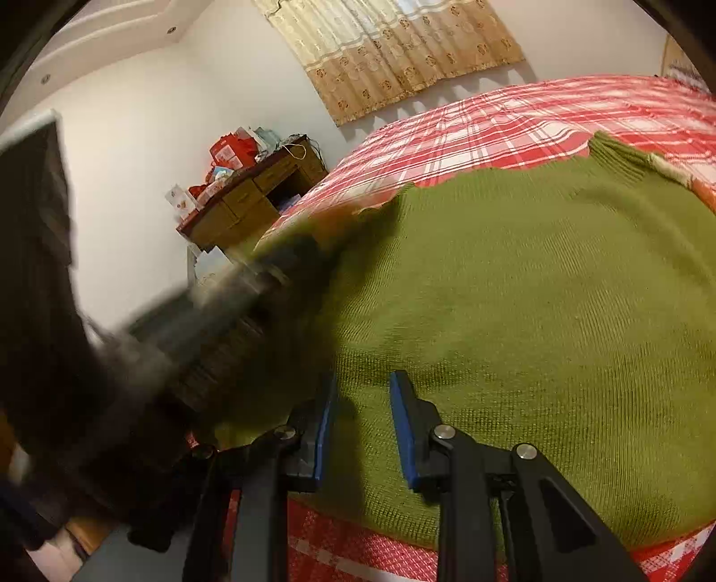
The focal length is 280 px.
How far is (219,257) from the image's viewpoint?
5.179ft

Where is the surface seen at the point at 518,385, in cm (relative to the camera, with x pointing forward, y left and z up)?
(8.4, -5.6, -2.8)

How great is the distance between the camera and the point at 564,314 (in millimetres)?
90

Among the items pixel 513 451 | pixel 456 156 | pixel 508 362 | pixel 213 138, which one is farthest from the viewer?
pixel 213 138

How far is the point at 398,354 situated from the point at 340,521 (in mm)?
76

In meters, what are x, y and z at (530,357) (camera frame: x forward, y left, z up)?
(0.088, -0.063, -0.019)

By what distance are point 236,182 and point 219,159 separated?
641mm

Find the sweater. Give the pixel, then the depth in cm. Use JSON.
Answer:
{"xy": [537, 291], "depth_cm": 10.5}

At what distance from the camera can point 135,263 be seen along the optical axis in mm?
1256

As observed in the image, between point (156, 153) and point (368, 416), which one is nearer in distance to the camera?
point (368, 416)

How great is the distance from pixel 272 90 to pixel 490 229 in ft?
8.02

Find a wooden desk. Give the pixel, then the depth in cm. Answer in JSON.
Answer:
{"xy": [255, 197], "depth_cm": 148.7}

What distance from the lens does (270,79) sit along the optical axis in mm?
1589

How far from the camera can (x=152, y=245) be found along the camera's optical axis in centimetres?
136.3

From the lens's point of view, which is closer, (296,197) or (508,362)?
(508,362)

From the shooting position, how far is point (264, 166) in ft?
5.16

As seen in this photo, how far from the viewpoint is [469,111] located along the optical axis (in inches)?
21.29

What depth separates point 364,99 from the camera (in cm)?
155.2
